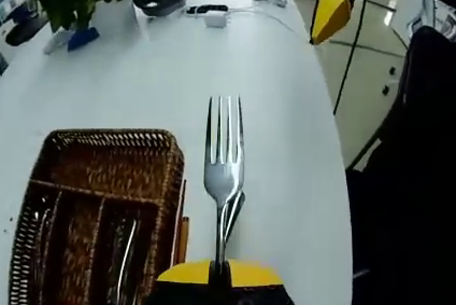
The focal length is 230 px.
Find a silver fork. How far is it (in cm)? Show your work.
Position in the image: (224, 163)
Edges: (204, 180), (243, 180)
Size in pixels = 243 - 204 = 39 px
Actual size ~ 2.4 cm
Distance from the camera = focal length * actual size / size in pixels = 230 * 2.4 / 39 = 14.2 cm
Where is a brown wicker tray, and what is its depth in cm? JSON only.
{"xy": [83, 179], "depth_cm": 31.8}
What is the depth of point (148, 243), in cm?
26.4
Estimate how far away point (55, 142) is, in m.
0.327
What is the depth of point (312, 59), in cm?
43.0
